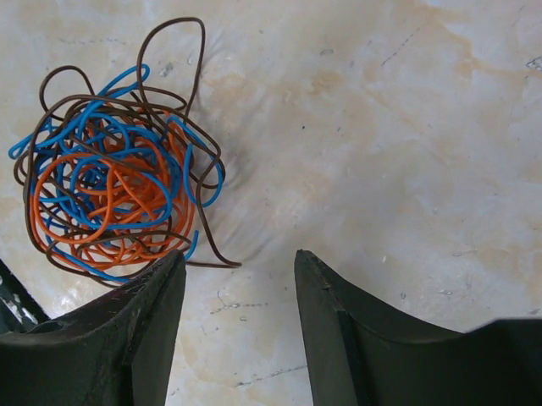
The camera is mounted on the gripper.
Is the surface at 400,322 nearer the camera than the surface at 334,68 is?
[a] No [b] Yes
b
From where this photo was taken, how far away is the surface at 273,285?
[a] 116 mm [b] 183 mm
b
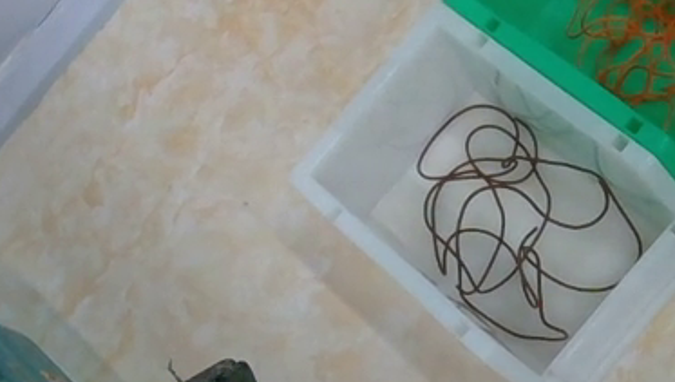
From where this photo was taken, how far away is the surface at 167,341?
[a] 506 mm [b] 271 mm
a
